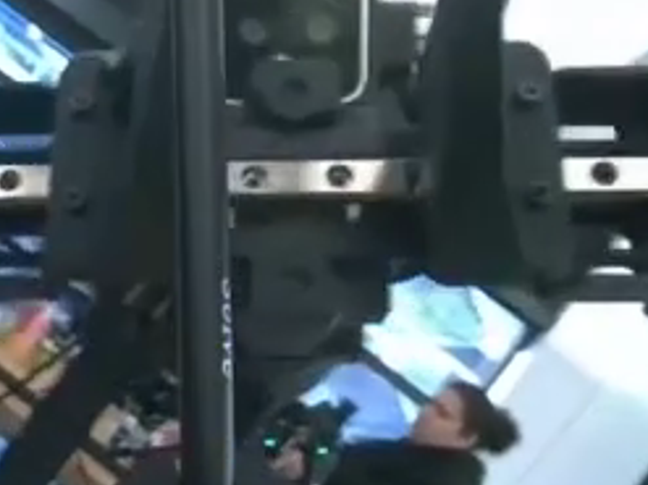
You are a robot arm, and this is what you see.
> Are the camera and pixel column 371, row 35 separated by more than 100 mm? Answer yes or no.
yes
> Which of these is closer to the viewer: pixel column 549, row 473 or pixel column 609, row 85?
pixel column 609, row 85
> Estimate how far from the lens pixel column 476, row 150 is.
171 mm
